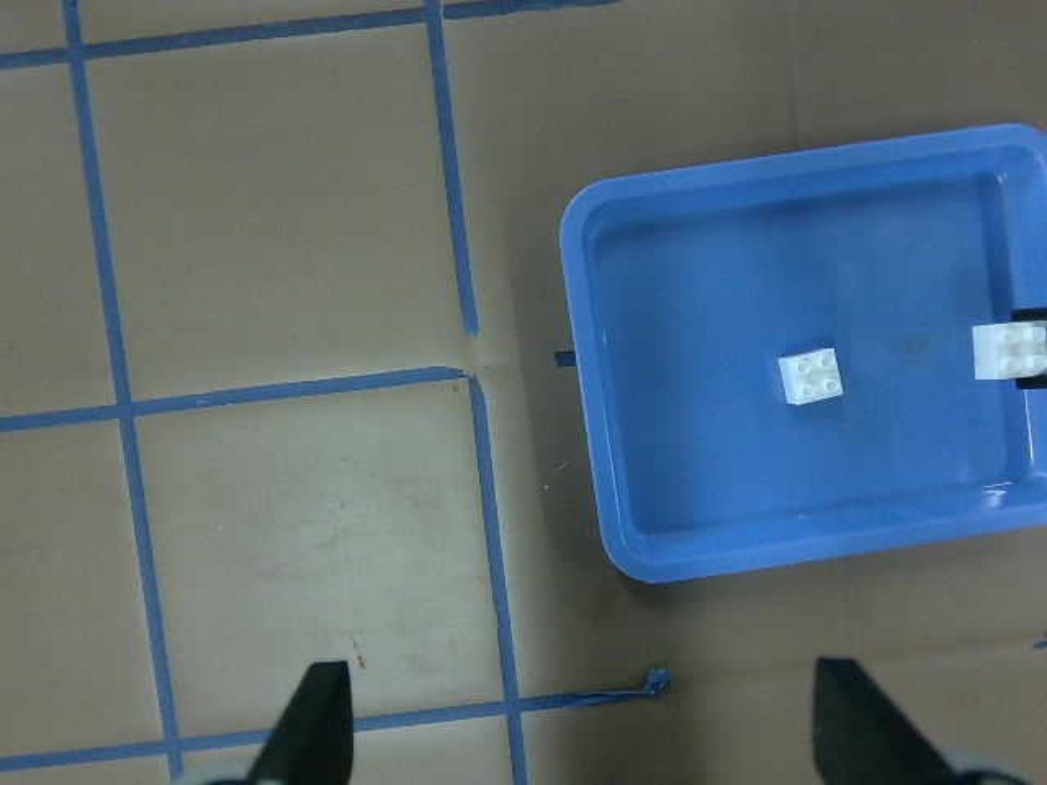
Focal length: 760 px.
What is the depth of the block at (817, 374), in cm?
49.7
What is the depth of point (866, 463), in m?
0.525
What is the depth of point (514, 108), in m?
0.510
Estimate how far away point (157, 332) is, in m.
0.513
